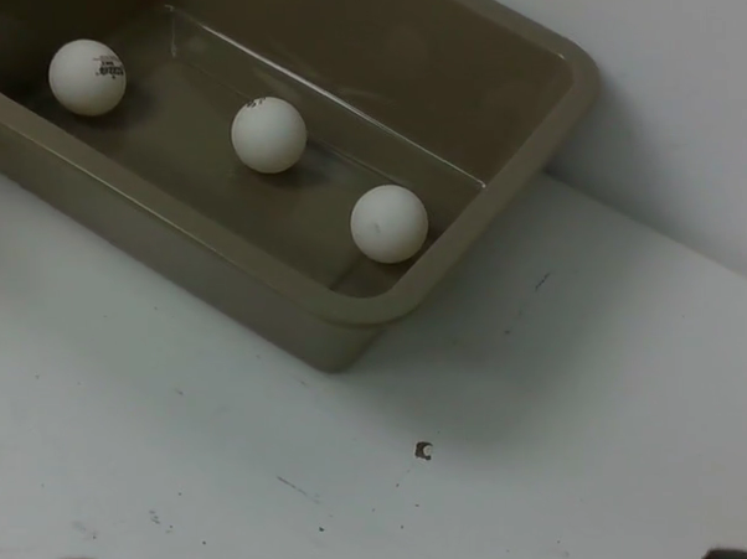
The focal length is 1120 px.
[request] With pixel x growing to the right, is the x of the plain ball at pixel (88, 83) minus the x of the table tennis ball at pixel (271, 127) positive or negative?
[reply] negative
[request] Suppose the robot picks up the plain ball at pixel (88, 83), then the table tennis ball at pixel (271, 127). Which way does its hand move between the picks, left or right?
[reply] right
